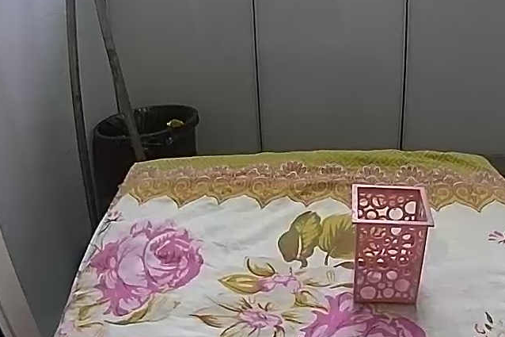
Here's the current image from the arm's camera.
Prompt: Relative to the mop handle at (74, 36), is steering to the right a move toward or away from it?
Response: away from

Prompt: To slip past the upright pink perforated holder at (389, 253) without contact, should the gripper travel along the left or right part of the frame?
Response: left

